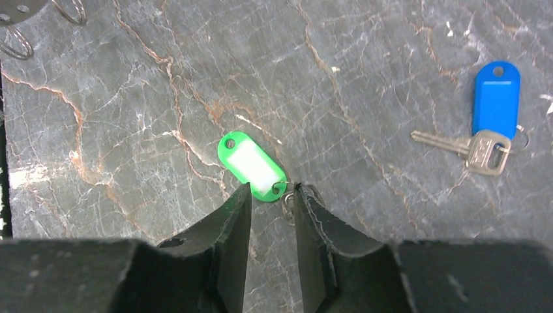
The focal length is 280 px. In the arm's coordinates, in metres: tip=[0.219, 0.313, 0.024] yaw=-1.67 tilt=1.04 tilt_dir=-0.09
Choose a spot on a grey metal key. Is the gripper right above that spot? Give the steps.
Grey metal key: pixel (473, 148)
Where the gripper would land: (272, 189)
Offset right in the image ≈ 0.114 m
Offset up in the image ≈ 0.022 m
Image right, in the arm's axes = (cos(yaw), sin(yaw)) = (cos(-1.67), sin(-1.67)) = (-0.099, -0.995)
Image up, in the arm's axes = (-sin(yaw), cos(yaw)) = (0.995, -0.099)
Move = offset right * image right + offset up * image up = 0.114 * (-0.099, -0.995) + 0.022 * (0.995, -0.099) = (0.011, -0.116) m
New position = tip + move = (0.219, 0.313) + (0.011, -0.116) = (0.230, 0.197) m
Length of the move = sqrt(0.011^2 + (-0.116)^2) = 0.117 m
Lined up (within 0.02 m)? 0.117 >= 0.02, so no
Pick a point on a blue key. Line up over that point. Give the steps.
Blue key: pixel (498, 77)
Where the gripper would land: (272, 189)
Offset right in the image ≈ 0.128 m
Offset up in the image ≈ 0.062 m
Image right, in the arm's axes = (cos(yaw), sin(yaw)) = (cos(-1.67), sin(-1.67)) = (-0.099, -0.995)
Image up, in the arm's axes = (-sin(yaw), cos(yaw)) = (0.995, -0.099)
Move = offset right * image right + offset up * image up = 0.128 * (-0.099, -0.995) + 0.062 * (0.995, -0.099) = (0.049, -0.133) m
New position = tip + move = (0.219, 0.313) + (0.049, -0.133) = (0.268, 0.180) m
Length of the move = sqrt(0.049^2 + (-0.133)^2) = 0.142 m
Lined up already (within 0.02 m)? 0.142 >= 0.02, so no
